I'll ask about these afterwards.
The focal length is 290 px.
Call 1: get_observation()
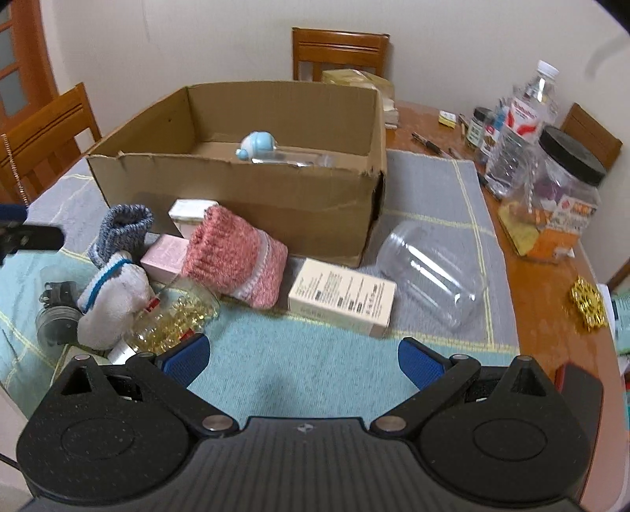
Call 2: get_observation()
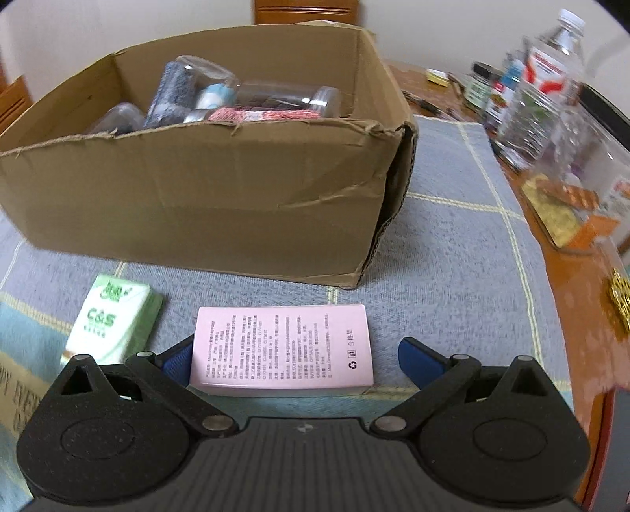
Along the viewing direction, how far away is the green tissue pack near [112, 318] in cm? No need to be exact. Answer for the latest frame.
roughly 13 cm
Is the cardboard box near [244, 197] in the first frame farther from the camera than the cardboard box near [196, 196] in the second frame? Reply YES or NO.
YES
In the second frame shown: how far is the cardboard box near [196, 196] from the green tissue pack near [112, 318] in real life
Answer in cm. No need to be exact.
roughly 9 cm
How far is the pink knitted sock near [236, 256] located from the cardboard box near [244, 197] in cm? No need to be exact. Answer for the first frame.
roughly 5 cm
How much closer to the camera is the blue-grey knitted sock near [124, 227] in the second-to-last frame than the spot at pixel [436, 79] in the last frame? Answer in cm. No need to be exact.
19 cm
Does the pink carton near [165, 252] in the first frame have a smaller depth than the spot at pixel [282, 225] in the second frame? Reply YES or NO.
NO
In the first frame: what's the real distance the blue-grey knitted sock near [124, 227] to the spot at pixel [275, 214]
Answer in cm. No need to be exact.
roughly 13 cm
